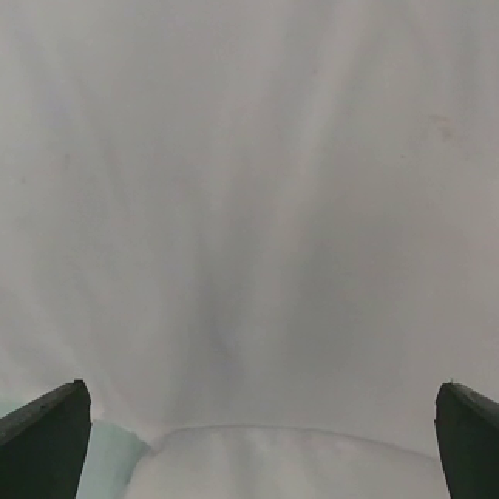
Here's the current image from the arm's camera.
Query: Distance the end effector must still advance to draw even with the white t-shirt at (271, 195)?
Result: 13.9 centimetres
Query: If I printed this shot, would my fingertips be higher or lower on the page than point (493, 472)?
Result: higher
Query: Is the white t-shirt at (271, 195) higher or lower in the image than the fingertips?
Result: higher
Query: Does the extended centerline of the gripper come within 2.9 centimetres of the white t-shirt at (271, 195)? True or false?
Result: false
